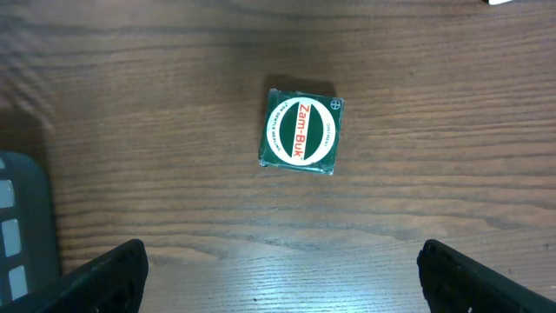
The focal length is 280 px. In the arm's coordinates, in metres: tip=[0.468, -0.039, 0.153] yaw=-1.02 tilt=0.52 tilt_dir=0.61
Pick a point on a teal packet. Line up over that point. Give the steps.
Teal packet: at (300, 139)
Where the gripper would land: (285, 204)
Error right in the image ≈ 0.012 m
Error up in the image ≈ 0.056 m
Image right, in the arm's axes = (cos(yaw), sin(yaw)) = (cos(-1.02), sin(-1.02)) = (0.523, -0.852)
Image up, in the arm's axes = (-sin(yaw), cos(yaw)) = (0.852, 0.523)
Move = error right × image right + error up × image up = 0.012 × (0.523, -0.852) + 0.056 × (0.852, 0.523) = (0.054, 0.019) m
Goal = tip + move = (0.468, -0.039) + (0.054, 0.019) = (0.522, -0.020) m
Distance to move = √(0.054² + 0.019²) = 0.057 m
Already lined up (within 0.02 m)? 0.057 ≥ 0.02, so no
